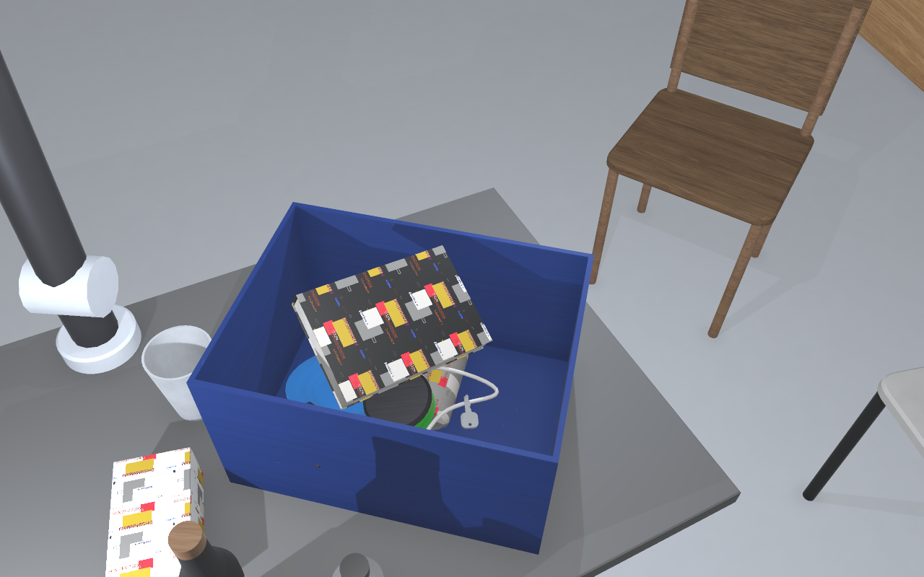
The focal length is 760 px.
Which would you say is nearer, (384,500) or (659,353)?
(384,500)

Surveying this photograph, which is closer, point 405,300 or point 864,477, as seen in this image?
point 405,300

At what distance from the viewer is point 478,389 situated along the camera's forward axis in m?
1.067

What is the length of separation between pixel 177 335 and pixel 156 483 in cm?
20.0

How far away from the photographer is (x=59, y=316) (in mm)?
1028

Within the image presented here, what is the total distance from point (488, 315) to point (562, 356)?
0.128m

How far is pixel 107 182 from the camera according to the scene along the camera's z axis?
8.400 feet

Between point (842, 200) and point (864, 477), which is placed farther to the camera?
point (842, 200)

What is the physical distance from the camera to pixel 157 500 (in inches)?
34.62

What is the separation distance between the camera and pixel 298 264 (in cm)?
104.7

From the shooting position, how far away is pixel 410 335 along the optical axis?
87.8cm

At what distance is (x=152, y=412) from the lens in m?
1.038

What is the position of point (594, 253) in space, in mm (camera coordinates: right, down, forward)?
(382, -101, 2181)

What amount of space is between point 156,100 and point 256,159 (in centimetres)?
56.5

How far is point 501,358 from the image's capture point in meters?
1.104

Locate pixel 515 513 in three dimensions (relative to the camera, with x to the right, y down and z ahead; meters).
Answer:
(0.060, 0.251, 0.847)

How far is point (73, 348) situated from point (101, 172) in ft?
5.723
